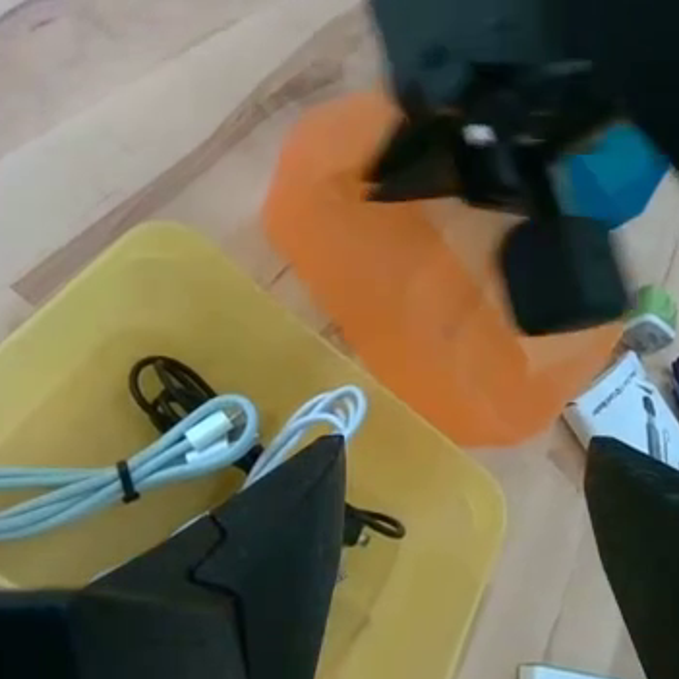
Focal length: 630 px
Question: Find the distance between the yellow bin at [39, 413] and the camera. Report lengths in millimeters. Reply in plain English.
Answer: The yellow bin sits about 241 millimeters away.

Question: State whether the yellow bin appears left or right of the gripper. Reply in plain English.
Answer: That's left.

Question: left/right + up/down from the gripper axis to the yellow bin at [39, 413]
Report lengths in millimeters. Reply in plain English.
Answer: It's 155 millimeters to the left and 48 millimeters down.

